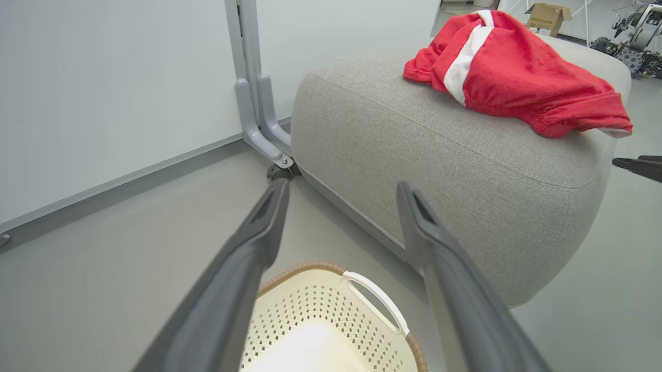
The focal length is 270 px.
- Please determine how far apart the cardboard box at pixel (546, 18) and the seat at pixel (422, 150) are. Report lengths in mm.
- 3304 millimetres.
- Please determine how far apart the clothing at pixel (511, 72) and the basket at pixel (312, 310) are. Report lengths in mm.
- 472 millimetres.
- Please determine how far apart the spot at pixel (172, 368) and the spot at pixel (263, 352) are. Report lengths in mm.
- 459 millimetres.
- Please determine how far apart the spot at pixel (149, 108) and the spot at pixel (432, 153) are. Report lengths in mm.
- 608 millimetres.
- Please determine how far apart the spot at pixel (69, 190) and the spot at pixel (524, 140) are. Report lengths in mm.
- 855 millimetres.
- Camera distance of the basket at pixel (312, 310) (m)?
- 0.470 metres.
